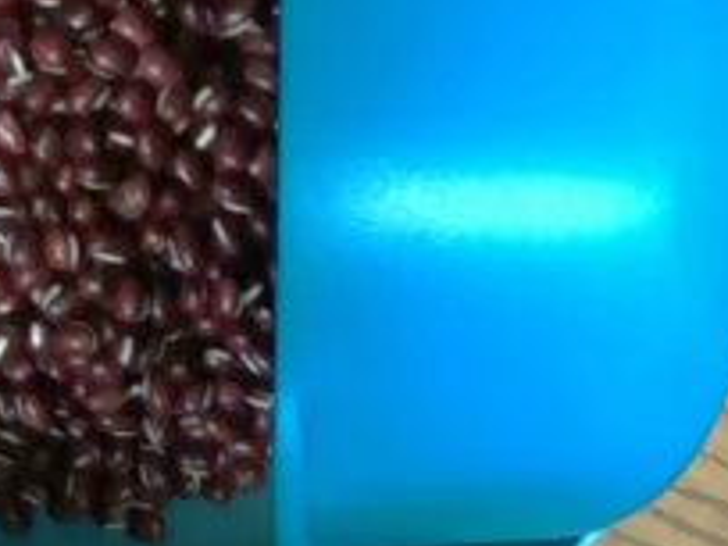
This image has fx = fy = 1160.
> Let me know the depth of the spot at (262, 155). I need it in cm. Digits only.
18.4
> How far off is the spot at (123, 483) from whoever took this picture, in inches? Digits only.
7.7
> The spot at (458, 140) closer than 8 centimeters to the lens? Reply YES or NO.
NO
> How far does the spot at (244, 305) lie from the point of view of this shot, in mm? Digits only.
187
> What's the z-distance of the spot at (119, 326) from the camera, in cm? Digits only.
18.5
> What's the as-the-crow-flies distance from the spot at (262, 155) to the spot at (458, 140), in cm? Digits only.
9.1
